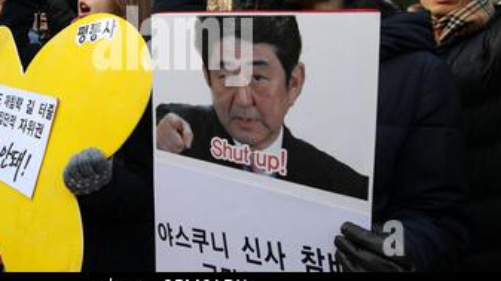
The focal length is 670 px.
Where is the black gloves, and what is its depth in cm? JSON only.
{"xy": [369, 252], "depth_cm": 103.9}
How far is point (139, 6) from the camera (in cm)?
173.8
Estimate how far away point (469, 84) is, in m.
1.430
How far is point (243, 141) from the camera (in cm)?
116.0
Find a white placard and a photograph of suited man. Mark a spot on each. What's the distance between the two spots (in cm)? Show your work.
White placard: at (268, 196), depth ≈ 112.9 cm
Photograph of suited man: at (251, 106), depth ≈ 114.9 cm
Difference in the image plane ≈ 15.3 cm
Depth difference = 114.9 − 112.9 = 2.0 cm
Total distance = √(difference in the image plane² + depth difference²) = √(15.3² + 2.0²) = 15.4 cm
